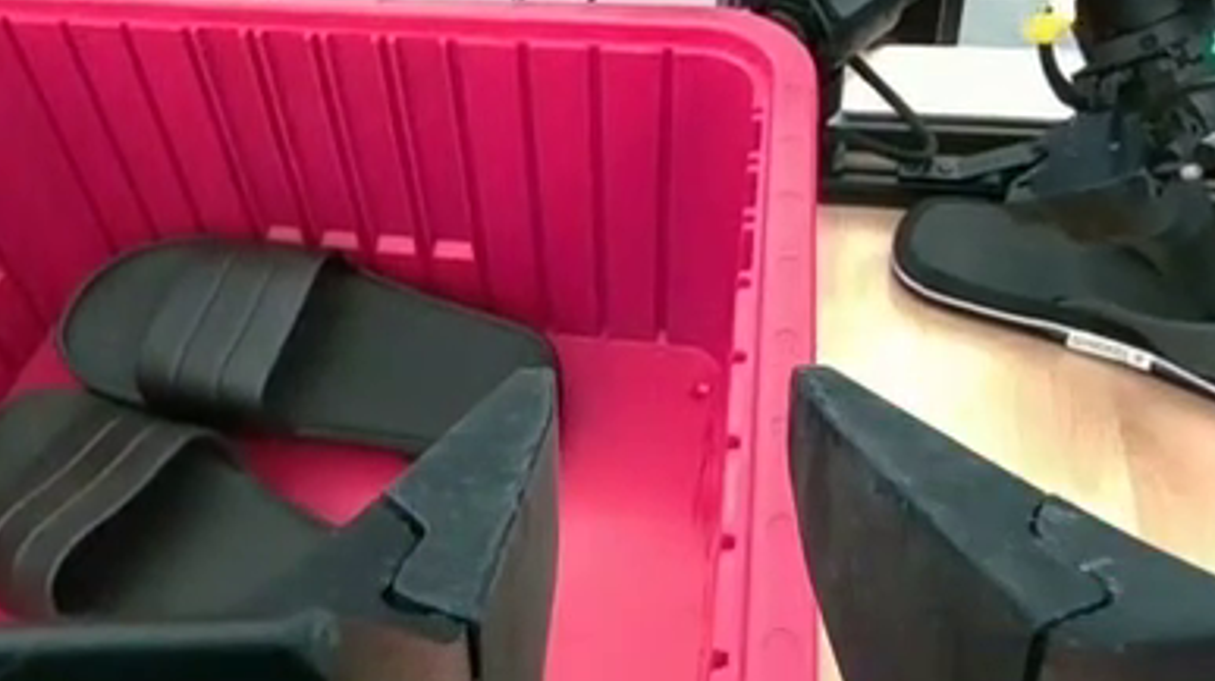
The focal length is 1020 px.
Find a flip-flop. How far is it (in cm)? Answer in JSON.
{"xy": [233, 334], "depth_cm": 48.5}
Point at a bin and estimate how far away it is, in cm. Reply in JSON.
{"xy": [547, 155], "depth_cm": 48.6}
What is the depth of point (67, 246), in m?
0.565
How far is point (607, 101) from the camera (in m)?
0.459
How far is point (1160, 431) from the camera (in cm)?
50.0
